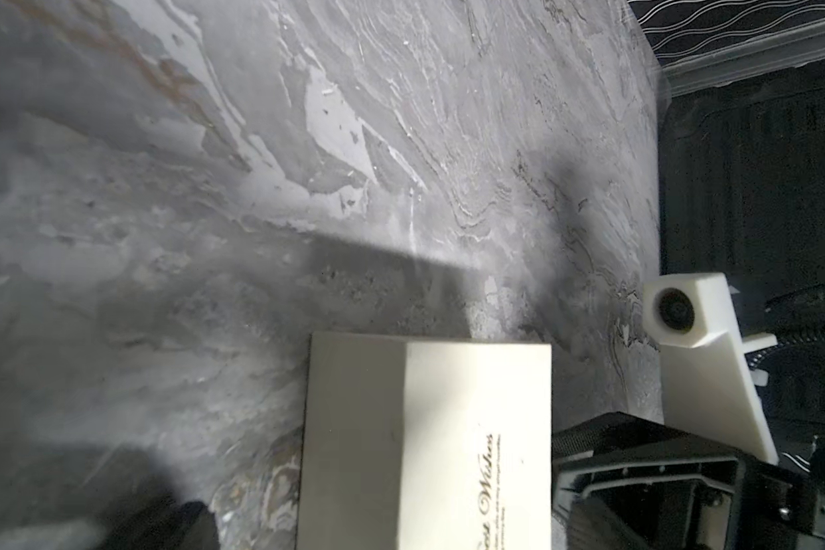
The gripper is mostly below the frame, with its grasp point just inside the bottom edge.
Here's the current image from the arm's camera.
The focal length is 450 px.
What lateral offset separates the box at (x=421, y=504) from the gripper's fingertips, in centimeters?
right 0.7
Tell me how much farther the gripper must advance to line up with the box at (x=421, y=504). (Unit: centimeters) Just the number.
1.2
